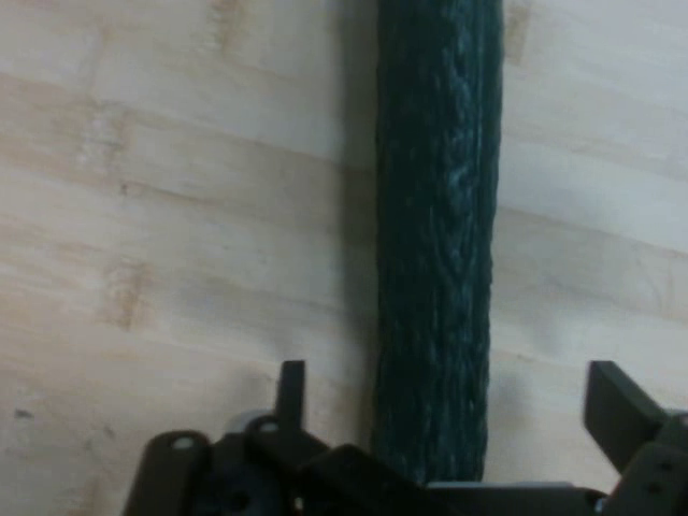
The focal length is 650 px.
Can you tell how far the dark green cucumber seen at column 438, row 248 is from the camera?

About 18.9 cm

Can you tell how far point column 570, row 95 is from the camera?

About 22.7 cm

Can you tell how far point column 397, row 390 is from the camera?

About 19.2 cm

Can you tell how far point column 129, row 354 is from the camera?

About 21.5 cm

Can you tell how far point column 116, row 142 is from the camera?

About 21.5 cm

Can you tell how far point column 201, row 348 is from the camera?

About 21.7 cm

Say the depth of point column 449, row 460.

About 18.9 cm

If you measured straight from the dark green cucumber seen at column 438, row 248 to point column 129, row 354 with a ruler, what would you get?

About 10.7 cm

